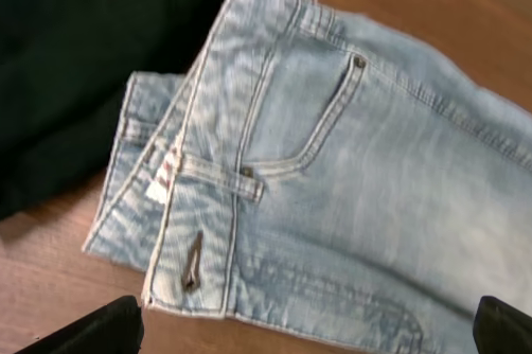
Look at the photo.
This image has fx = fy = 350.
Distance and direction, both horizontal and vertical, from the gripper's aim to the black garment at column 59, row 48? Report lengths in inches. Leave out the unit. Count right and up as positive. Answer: (-5.7, 2.4)
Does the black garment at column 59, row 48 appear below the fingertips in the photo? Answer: no
